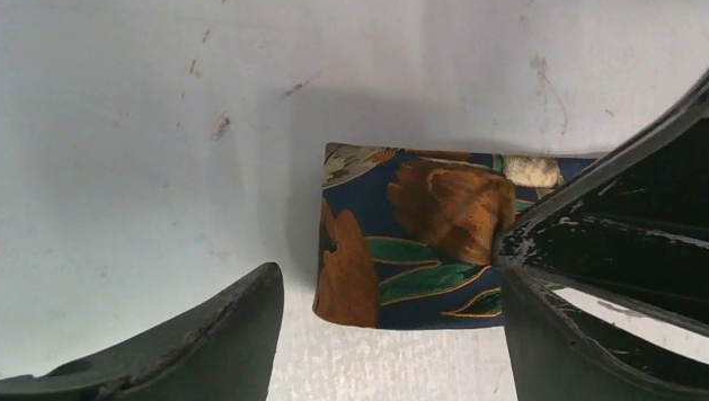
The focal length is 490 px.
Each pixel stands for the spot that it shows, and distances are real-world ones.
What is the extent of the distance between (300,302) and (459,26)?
0.441 ft

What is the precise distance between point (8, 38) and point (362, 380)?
167 millimetres

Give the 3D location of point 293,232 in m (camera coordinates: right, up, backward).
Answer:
(-0.022, -0.012, -0.185)

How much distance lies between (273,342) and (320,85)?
9.7 centimetres

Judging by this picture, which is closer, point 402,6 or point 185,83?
point 185,83

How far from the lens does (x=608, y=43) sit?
9.80 inches

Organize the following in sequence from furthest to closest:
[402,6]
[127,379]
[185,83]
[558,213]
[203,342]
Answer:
[402,6] → [185,83] → [558,213] → [203,342] → [127,379]

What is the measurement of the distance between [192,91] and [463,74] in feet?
0.371

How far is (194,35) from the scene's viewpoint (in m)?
0.168

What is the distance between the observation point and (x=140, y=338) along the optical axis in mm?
94

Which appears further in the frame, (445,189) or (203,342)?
(445,189)

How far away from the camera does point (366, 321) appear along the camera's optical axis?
152 millimetres

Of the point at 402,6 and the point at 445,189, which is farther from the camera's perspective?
the point at 402,6

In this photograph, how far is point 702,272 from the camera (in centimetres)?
12.5

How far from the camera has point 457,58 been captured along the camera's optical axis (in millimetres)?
211

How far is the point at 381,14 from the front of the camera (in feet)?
0.639

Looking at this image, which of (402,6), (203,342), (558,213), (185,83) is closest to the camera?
(203,342)

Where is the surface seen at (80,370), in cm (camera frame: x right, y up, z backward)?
(-4.1, -2.6, -7.6)

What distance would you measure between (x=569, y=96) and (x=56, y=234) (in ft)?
0.742

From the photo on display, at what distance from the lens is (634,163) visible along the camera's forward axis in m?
0.130

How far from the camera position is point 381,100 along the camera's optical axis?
0.646 feet

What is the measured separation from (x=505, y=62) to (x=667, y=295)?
13.0cm

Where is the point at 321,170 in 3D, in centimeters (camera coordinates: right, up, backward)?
(-1.2, 1.1, -18.8)
